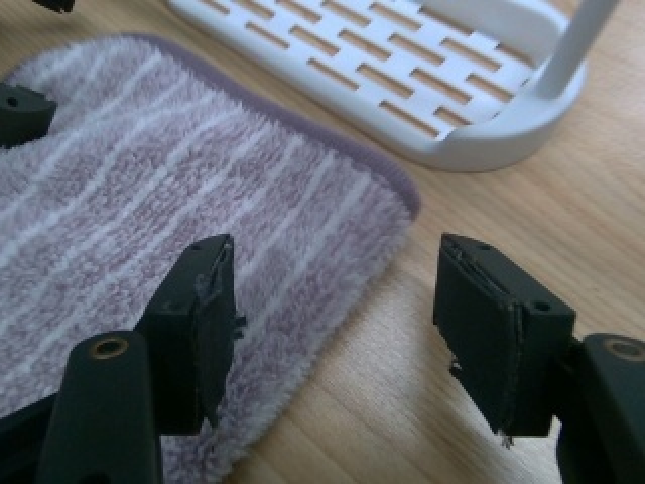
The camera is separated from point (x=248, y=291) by 11.2 cm.
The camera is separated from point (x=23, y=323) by 11.0 cm.
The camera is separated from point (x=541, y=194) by 13.2 cm.
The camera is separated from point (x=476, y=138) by 12.3 cm.
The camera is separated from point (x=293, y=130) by 13.3 cm.
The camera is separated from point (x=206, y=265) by 7.9 cm.
